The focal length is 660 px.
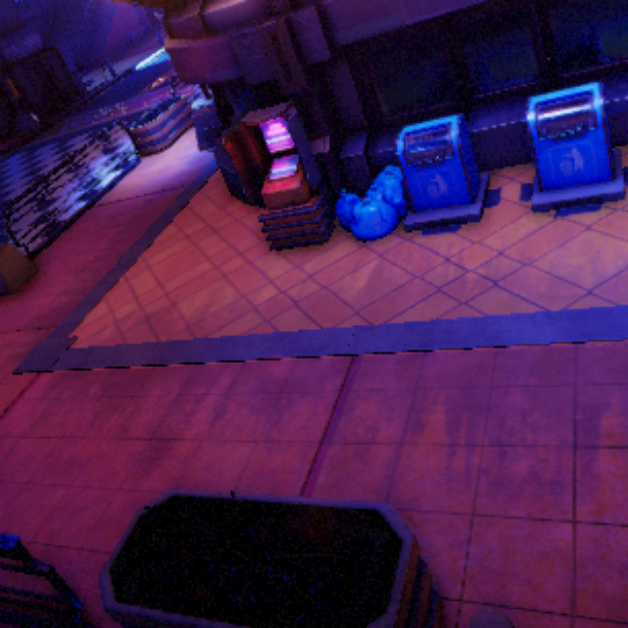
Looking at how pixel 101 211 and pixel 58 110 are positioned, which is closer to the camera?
pixel 101 211

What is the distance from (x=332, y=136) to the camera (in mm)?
10043

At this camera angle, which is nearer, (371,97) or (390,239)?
(390,239)

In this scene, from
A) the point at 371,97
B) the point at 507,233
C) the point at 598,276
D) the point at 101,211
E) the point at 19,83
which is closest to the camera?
the point at 598,276

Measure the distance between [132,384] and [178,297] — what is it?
195 cm

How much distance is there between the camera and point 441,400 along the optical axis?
20.8 feet

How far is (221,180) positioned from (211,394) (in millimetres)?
7202

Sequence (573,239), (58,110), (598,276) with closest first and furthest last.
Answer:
(598,276)
(573,239)
(58,110)

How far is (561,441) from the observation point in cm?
554

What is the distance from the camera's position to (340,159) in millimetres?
10239

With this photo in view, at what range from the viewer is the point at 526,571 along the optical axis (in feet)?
15.6

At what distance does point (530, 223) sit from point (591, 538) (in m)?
4.44

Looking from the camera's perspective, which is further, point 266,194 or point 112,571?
point 266,194

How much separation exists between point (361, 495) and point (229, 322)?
12.1 ft

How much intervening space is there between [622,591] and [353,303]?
4401mm

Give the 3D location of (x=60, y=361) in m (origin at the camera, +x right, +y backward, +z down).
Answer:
(-3.78, -9.49, 0.68)

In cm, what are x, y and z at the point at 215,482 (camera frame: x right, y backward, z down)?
(-99, -643, 161)

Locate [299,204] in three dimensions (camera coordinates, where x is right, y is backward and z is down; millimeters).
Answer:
(-250, -9500, -1611)

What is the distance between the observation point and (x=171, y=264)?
36.1ft

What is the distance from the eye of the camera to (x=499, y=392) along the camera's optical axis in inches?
244

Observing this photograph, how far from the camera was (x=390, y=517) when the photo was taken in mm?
4404

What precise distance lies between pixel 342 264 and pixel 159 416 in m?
3.21

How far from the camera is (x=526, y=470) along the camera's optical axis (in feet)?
17.8
